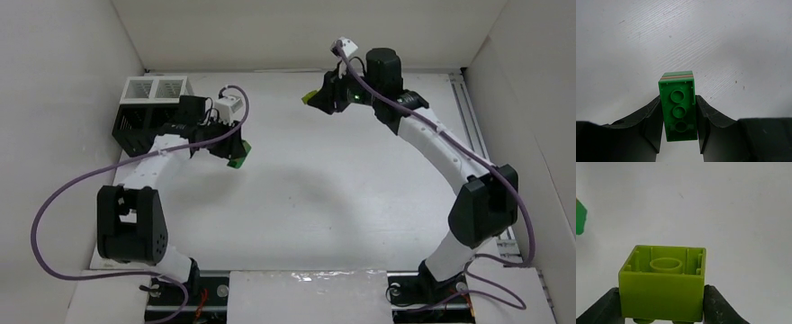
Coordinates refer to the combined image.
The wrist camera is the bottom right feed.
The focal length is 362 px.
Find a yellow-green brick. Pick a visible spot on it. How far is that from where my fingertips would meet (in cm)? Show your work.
Where the fingertips would meet: pixel (664, 294), depth ≈ 14.9 cm
Yellow-green brick: pixel (662, 285), depth ≈ 13.3 cm
Forward = object depth − fingertip depth = 13.3 − 14.9 = -1.6 cm
Right of the fingertips ≈ 0.0 cm
Down from the fingertips ≈ -0.6 cm
Distance = √(forward² + right² + down²) = √((-1.6)² + 0.0² + (-0.6)²) = 1.7 cm
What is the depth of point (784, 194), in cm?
42.6
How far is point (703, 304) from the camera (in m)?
0.135
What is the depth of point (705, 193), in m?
0.453
